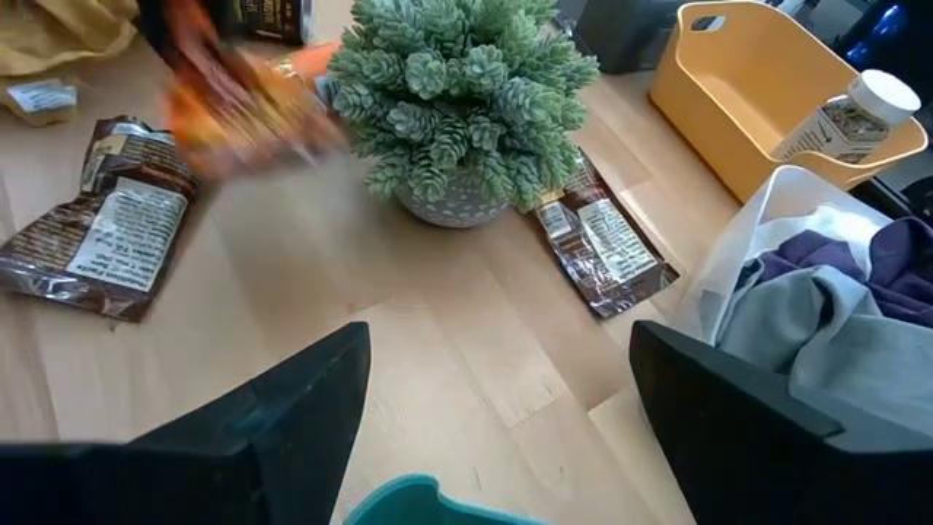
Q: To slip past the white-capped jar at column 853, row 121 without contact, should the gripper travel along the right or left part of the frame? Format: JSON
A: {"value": "left"}
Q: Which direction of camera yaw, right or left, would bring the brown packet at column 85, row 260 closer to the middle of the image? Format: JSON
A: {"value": "left"}
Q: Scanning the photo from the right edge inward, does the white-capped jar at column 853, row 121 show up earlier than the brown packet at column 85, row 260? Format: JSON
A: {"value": "yes"}
